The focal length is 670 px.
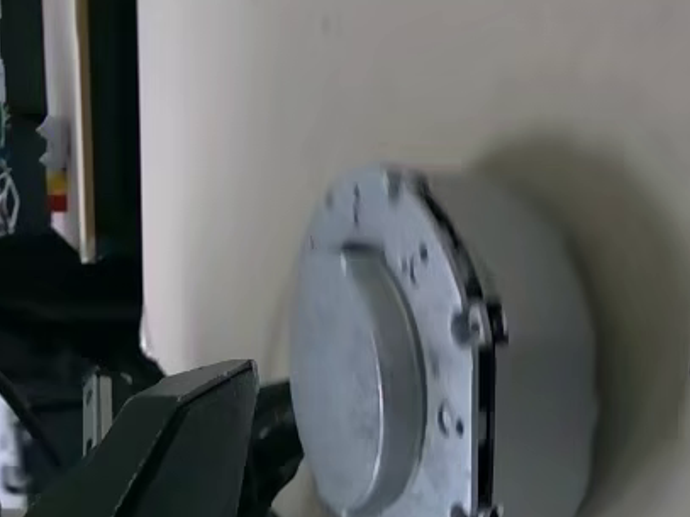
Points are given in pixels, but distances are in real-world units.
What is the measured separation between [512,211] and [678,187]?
2.9cm

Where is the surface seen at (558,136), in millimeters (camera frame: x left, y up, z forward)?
(-44, 25, 136)

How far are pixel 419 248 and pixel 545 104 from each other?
0.06 metres

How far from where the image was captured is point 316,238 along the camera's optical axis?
0.482ft

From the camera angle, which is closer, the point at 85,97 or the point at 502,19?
the point at 502,19

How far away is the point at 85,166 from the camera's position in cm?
98.0

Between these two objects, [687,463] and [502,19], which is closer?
[687,463]

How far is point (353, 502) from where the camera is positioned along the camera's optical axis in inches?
5.09

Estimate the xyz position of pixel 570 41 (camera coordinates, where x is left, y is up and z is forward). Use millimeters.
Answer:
(-46, 44, 134)

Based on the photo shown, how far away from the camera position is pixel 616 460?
12.0cm

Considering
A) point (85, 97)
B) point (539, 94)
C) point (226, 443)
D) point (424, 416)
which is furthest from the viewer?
point (85, 97)

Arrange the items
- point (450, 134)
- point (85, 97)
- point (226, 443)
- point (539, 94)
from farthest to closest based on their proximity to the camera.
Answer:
point (85, 97), point (450, 134), point (539, 94), point (226, 443)

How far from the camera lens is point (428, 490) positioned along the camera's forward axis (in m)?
0.11

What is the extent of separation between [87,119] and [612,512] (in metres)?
0.98

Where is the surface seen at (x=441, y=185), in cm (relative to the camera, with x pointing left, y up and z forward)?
(-1.7, 1.2, 11.3)

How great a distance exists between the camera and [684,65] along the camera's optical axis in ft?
0.36

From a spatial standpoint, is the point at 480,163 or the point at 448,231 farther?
the point at 480,163

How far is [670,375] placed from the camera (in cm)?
11.0

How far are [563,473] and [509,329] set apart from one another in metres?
0.03

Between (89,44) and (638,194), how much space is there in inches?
38.54

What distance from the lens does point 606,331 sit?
12.2 centimetres

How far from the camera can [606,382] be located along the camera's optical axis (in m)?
0.12

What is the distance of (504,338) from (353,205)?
4.4 centimetres
